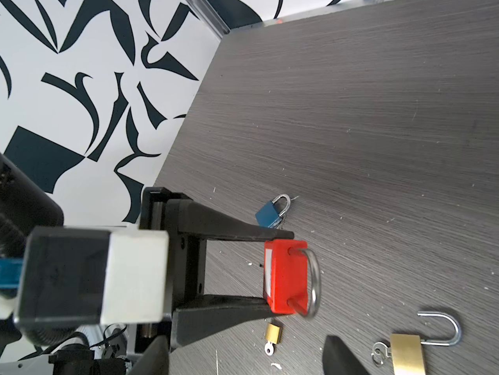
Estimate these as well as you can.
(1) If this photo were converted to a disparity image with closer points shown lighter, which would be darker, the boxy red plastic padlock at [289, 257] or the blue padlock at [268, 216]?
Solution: the blue padlock
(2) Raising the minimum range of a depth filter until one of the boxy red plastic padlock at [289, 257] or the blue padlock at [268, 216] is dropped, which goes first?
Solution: the boxy red plastic padlock
